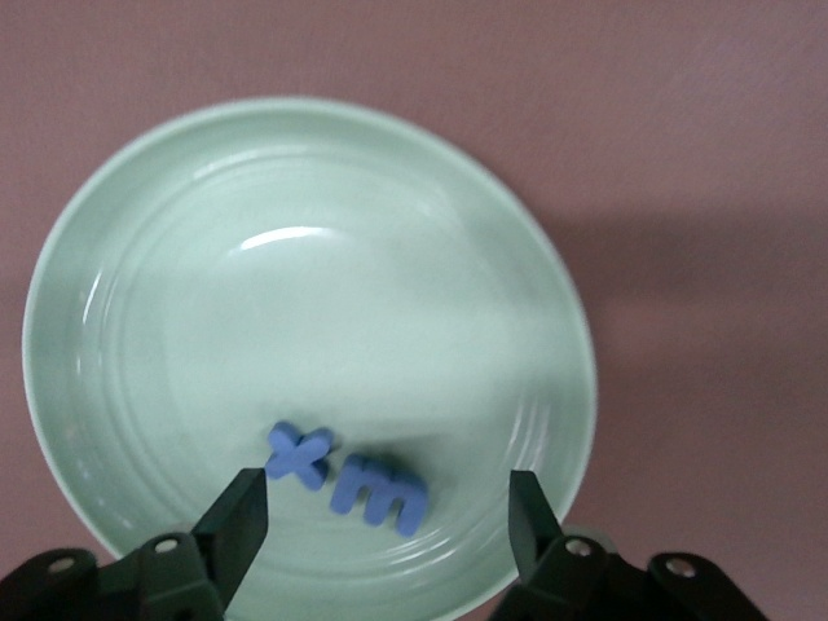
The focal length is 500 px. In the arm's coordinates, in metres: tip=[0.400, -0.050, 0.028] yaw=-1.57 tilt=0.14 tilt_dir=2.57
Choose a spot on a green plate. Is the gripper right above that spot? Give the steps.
Green plate: pixel (303, 261)
Where the gripper would land: (398, 456)
Error right in the image ≈ -0.033 m
Error up in the image ≈ 0.077 m
Image right, in the arm's axes = (cos(yaw), sin(yaw)) = (cos(-1.57), sin(-1.57)) = (0.001, -1.000)
Image up, in the arm's axes = (-sin(yaw), cos(yaw)) = (1.000, 0.001)
Move = error right × image right + error up × image up = -0.033 × (0.001, -1.000) + 0.077 × (1.000, 0.001) = (0.077, 0.033) m
Goal = tip + move = (0.400, -0.050) + (0.077, 0.033) = (0.477, -0.017) m
Distance to move = √(0.077² + 0.033²) = 0.084 m
Lined up (within 0.02 m)? 0.084 ≥ 0.02, so no
